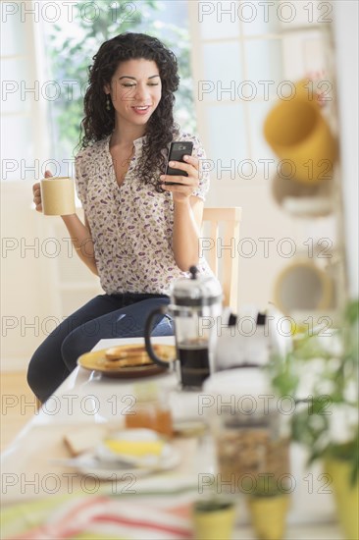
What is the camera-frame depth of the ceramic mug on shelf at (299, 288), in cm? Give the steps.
Edge pixels: (273, 287), (332, 287)
Real span across the line of sight ≈ 7.8 cm
Apparent span = 332 − 273 = 59 px
Focal length ≈ 1330 px
Depth = focal length × real span / apparent span = 1330 × 7.8 / 59 = 175.8 cm
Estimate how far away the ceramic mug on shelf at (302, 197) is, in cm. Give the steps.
Edge pixels: (271, 191), (332, 201)
Real span across the line of sight ≈ 8.2 cm
Apparent span = √((332 − 271)² + (201 − 191)²) = 62 px
Depth = focal length × real span / apparent span = 1330 × 8.2 / 62 = 175.9 cm
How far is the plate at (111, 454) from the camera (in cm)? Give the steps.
Edge pixels: (57, 462), (173, 446)
Real span across the line of sight ≈ 16.6 cm
Apparent span = √((173 − 57)² + (462 − 446)²) = 117 px
Depth = focal length × real span / apparent span = 1330 × 16.6 / 117 = 188.7 cm
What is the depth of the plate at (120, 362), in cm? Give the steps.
Edge pixels: (77, 360), (173, 360)
Real span across the line of sight ≈ 16.9 cm
Apparent span = 173 − 77 = 96 px
Depth = focal length × real span / apparent span = 1330 × 16.9 / 96 = 234.1 cm
